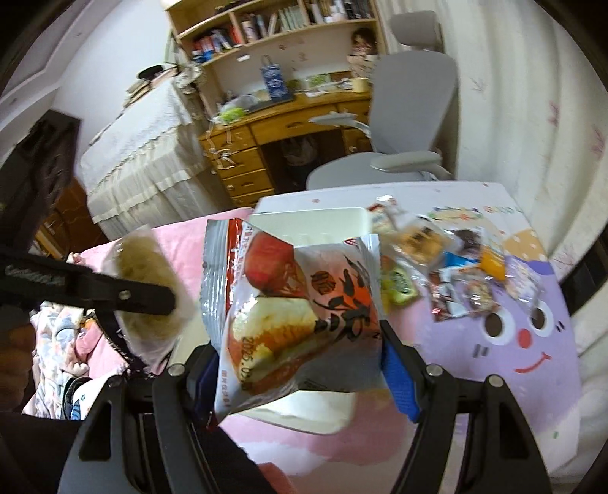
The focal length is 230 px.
Prompt: From the camera's point of view, is point (284, 271) or the wooden desk at (285, 125) farther away?
Response: the wooden desk at (285, 125)

Prompt: Estimate depth: point (220, 107). Give it in centimeters.
Response: around 131.7 cm

Prompt: Who is nearer to the camera, point (386, 188) or point (182, 377)?
Response: point (182, 377)

